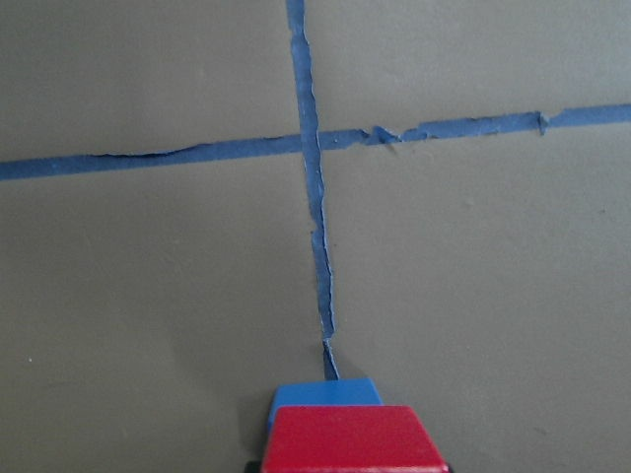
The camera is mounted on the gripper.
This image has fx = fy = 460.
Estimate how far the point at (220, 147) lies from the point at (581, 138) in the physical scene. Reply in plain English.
Measured point to point, the point at (581, 138) and the point at (220, 147) are 19.4 cm apart.
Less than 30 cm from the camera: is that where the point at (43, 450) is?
Yes.
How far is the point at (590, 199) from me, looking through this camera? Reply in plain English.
Judging by eye, the point at (590, 199) is 24.6 cm from the camera.
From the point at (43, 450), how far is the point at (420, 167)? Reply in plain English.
The actual distance between the point at (43, 450) and the point at (420, 167) is close to 24.6 cm.
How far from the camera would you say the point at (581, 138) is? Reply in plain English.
From the viewpoint of this photo, the point at (581, 138) is 24.7 cm away.
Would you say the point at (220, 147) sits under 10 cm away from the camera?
No.
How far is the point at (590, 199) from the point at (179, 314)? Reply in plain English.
The point at (590, 199) and the point at (179, 314) are 22.7 cm apart.
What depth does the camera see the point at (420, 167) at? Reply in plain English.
The depth at the point at (420, 167) is 24.4 cm.
